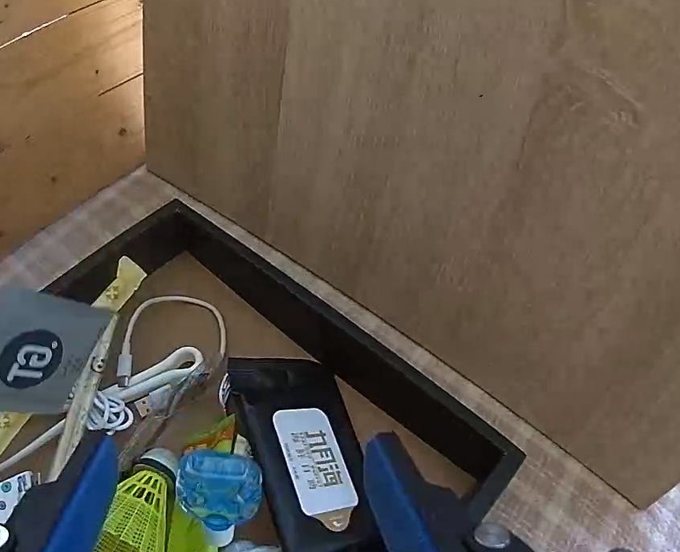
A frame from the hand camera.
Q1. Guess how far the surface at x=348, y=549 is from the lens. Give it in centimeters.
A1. ~24.4 cm

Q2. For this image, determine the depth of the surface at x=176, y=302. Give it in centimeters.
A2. ~37.5 cm

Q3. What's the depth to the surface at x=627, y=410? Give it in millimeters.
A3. ~273 mm

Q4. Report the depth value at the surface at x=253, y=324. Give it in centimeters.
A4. ~36.7 cm

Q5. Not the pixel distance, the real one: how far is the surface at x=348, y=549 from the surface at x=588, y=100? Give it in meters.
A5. ~0.270 m

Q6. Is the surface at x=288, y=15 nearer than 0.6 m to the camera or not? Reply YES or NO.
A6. YES

